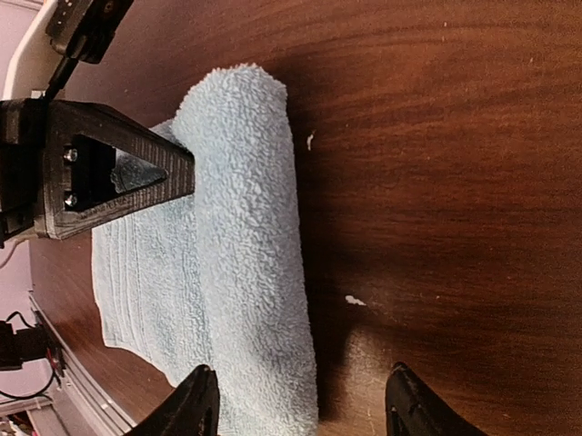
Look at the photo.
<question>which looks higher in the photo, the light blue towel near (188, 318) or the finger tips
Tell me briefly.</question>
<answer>In the photo, the light blue towel near (188, 318) appears higher than the finger tips.</answer>
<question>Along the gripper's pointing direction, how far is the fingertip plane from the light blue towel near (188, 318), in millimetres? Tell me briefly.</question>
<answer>Still 57 mm.</answer>
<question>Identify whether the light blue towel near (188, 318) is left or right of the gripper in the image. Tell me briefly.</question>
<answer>Easy: left.</answer>
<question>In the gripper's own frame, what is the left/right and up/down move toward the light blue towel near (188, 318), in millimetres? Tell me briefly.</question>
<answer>It's 60 mm left and 26 mm down.</answer>
